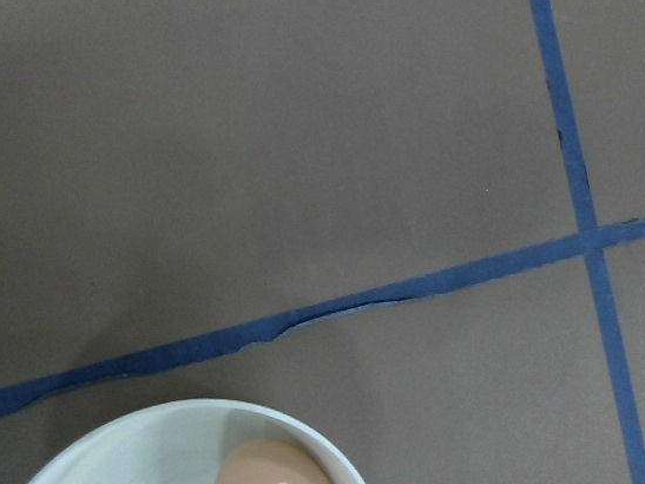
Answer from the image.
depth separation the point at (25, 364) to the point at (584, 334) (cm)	5.4
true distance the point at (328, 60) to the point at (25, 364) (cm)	15.9
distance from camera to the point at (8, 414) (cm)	18.6
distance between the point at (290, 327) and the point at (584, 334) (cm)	13.0
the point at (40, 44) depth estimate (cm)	19.3
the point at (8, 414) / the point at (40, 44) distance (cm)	13.1
